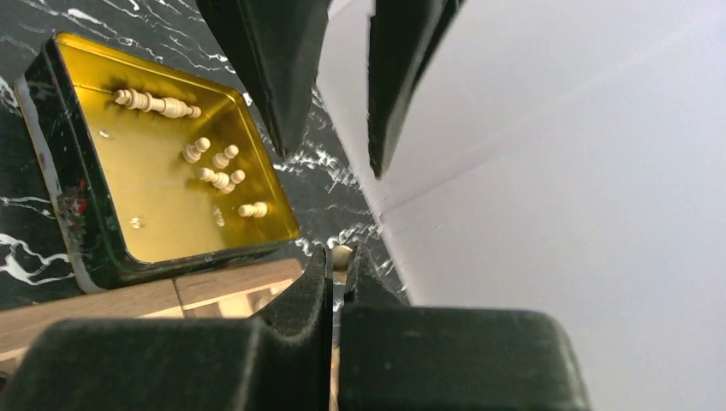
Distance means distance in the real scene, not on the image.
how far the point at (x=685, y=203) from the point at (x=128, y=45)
The vector from the point at (x=685, y=203) to the point at (x=128, y=45) has a length of 0.671 metres.
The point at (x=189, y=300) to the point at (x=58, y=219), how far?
The distance from the point at (x=189, y=300) to the point at (x=58, y=219) is 0.096 metres.
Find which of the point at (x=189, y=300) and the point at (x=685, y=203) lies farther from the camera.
Of the point at (x=189, y=300) and the point at (x=685, y=203), the more distant from the viewpoint is the point at (x=685, y=203).
